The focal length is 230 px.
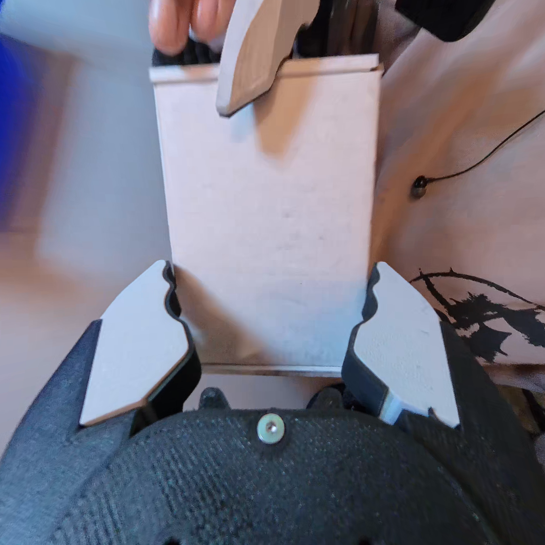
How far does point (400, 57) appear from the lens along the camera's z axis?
0.286 metres

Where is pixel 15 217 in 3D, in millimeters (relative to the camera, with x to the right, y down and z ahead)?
(-214, -45, 190)

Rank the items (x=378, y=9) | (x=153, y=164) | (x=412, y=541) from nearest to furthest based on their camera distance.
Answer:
(x=412, y=541) < (x=153, y=164) < (x=378, y=9)

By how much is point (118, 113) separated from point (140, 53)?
8.8 cm

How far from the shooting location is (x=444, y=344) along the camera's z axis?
0.075 meters

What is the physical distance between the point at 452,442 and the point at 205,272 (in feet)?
0.352

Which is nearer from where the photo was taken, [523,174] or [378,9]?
[523,174]

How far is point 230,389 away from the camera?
227mm

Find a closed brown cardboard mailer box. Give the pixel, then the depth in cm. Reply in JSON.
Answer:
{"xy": [271, 191], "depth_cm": 10.9}

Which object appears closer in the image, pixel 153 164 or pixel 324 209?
pixel 324 209

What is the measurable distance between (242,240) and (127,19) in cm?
34.6

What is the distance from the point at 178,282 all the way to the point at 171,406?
0.217ft

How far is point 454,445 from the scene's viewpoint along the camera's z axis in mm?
51

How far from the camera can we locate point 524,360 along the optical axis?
227 mm

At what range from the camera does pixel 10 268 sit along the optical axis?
7.20 inches

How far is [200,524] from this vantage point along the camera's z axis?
3.8 centimetres

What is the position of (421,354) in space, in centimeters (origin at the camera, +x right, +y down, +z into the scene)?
(4.6, 2.6, 7.1)

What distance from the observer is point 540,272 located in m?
0.194
